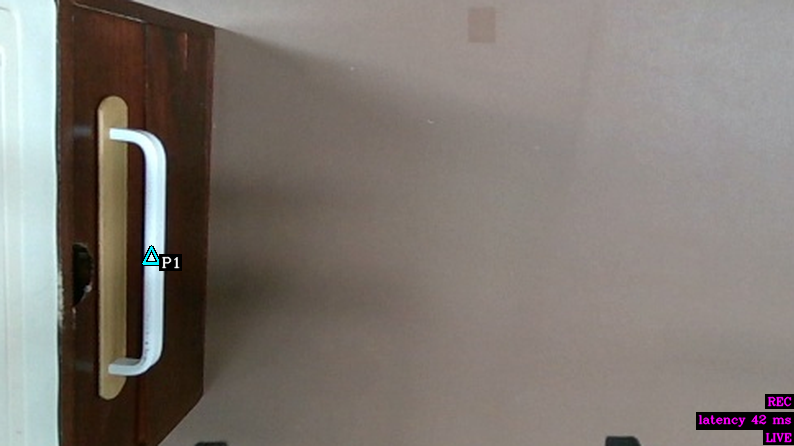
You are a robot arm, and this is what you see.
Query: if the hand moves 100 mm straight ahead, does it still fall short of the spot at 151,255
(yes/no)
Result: yes
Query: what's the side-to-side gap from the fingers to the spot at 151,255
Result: Roughly 195 mm to the left.
